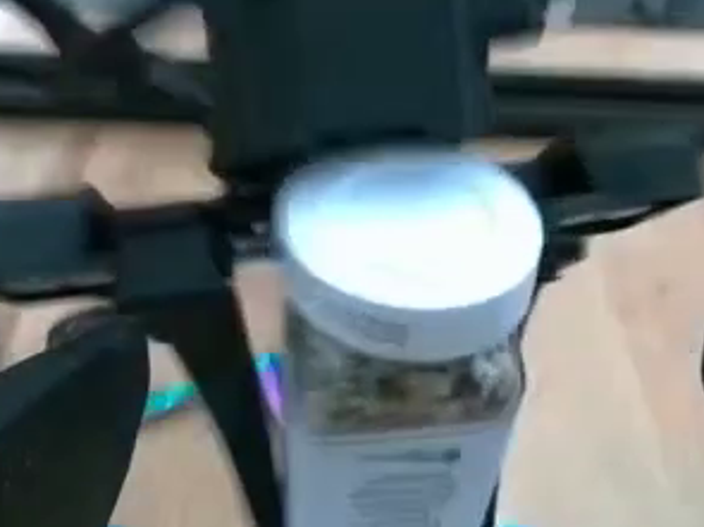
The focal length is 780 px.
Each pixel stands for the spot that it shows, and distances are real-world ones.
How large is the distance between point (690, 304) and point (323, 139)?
1.230ft

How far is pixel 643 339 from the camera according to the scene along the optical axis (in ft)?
1.400

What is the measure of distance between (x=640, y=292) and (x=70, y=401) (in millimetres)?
421

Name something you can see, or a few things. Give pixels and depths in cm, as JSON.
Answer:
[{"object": "white lid", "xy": [404, 296], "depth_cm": 12.1}]

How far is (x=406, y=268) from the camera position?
126 millimetres

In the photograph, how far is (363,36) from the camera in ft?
0.433

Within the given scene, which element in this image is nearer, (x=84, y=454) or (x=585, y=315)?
(x=84, y=454)

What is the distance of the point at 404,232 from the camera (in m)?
0.131

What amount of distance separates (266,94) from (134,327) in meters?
0.052

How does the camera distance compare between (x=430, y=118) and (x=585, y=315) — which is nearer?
(x=430, y=118)

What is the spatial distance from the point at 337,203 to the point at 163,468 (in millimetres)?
259

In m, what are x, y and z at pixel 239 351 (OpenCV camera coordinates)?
(-0.025, 0.020, 0.175)

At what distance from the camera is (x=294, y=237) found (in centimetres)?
13.1

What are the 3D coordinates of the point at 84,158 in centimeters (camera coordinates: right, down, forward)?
(-18.4, -7.2, 52.5)

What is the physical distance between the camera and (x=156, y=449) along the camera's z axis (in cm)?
36.4

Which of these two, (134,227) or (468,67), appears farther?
(134,227)

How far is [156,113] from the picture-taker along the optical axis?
0.547m

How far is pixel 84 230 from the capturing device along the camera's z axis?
17.1cm
